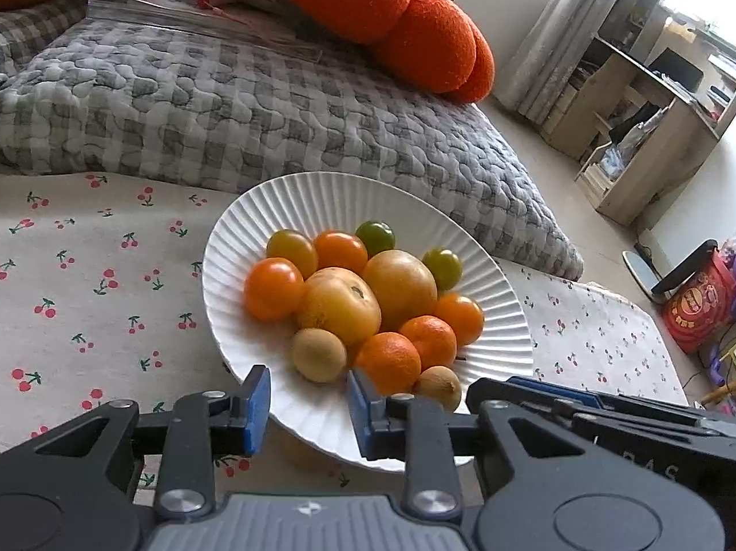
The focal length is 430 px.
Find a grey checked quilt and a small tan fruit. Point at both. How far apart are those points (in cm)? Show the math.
Grey checked quilt: pixel (173, 106), depth: about 27.6 cm
Small tan fruit: pixel (320, 356), depth: about 20.2 cm
Gap across the image: about 19.0 cm
Depth gap = 27.6 - 20.2 = 7.4 cm
Straight-line distance = sqrt(gap across the image^2 + depth gap^2) = sqrt(19.0^2 + 7.4^2) = 20.4 cm
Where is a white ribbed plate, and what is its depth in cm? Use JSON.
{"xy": [313, 203], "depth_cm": 28.6}
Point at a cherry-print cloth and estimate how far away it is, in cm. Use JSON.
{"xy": [43, 299], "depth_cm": 21.2}
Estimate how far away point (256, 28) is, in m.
0.377
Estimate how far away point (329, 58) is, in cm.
39.6
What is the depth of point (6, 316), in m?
0.196
